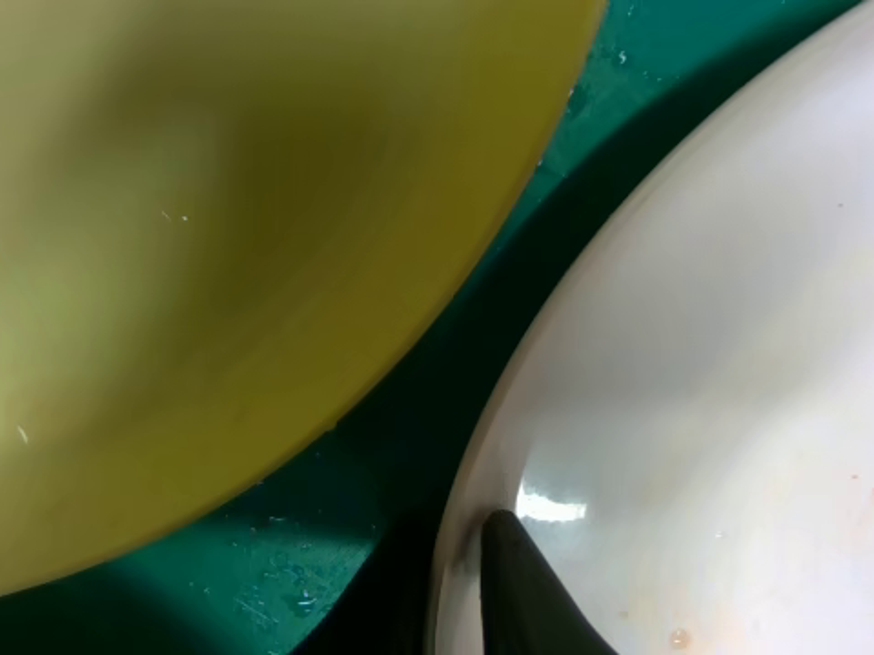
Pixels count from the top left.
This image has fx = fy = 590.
**Compute the displacement from the fingertips to the pale yellow-green plate seen at (x=195, y=182) in the end-effector frame.
(A) left by 34 millimeters, down by 55 millimeters, forward by 9 millimeters
(B) left by 34 millimeters, up by 55 millimeters, forward by 9 millimeters
(C) right by 34 millimeters, down by 55 millimeters, forward by 9 millimeters
(D) right by 34 millimeters, up by 55 millimeters, forward by 9 millimeters**
(B) left by 34 millimeters, up by 55 millimeters, forward by 9 millimeters

